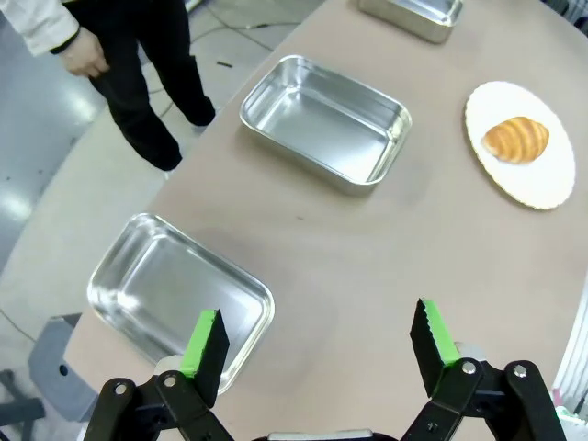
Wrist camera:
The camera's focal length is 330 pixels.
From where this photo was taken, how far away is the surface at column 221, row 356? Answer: Around 128 millimeters.
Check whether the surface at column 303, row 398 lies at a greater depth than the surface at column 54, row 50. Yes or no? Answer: No.
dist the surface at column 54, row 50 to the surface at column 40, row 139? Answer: Around 1360 millimeters.
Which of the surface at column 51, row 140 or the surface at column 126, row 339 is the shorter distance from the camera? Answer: The surface at column 126, row 339.
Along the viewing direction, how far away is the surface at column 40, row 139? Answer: Around 1470 millimeters.
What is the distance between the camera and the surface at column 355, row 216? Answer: Around 393 millimeters.
